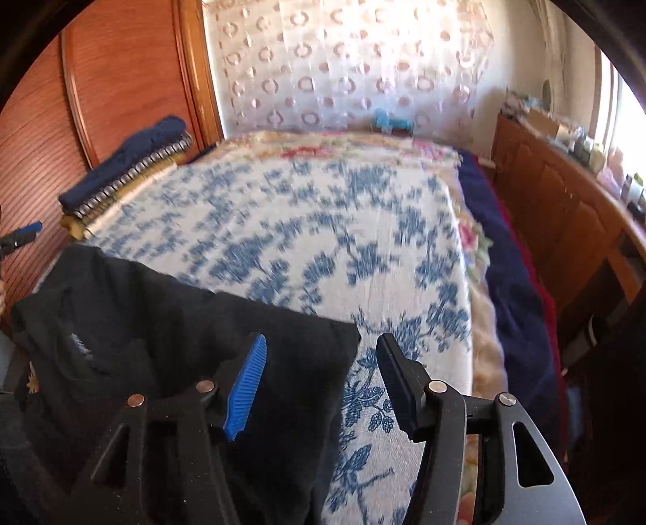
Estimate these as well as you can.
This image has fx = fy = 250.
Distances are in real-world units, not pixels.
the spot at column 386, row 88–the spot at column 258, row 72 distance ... 1.1 m.
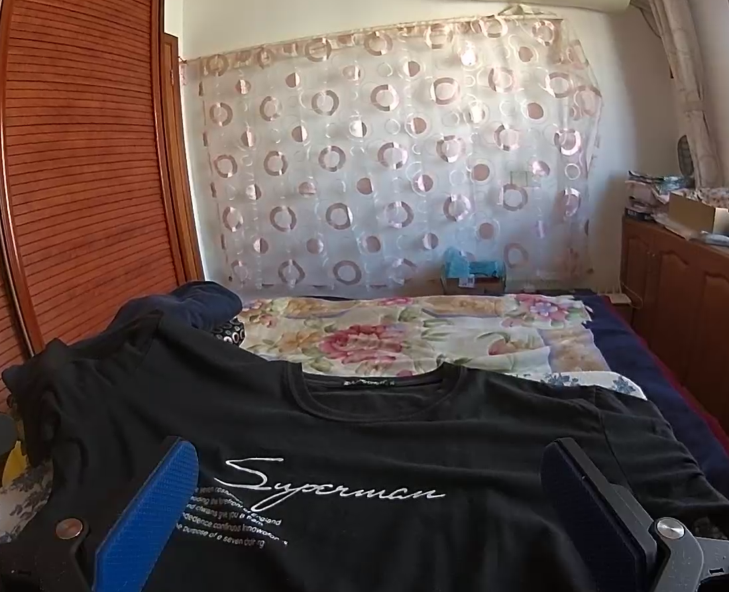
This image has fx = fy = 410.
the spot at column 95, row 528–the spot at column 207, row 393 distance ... 0.4 m.
